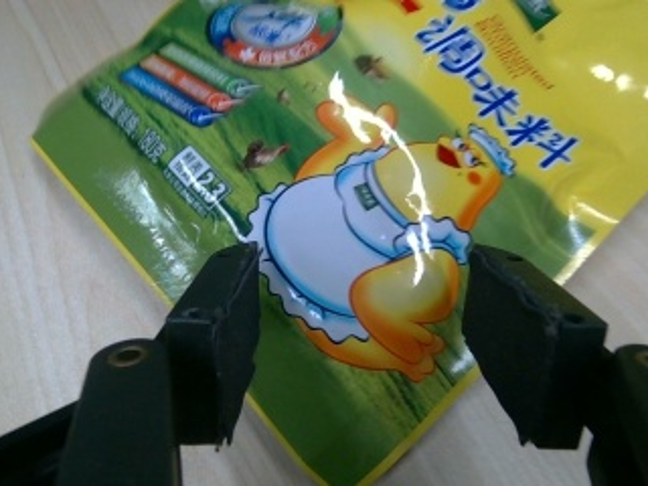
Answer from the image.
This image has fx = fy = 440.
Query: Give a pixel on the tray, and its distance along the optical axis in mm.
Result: I can't tell, because I don't see any tray.
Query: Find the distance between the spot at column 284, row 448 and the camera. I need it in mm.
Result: Approximately 112 millimetres.
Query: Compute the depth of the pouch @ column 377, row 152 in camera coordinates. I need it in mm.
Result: About 119 millimetres from the camera.
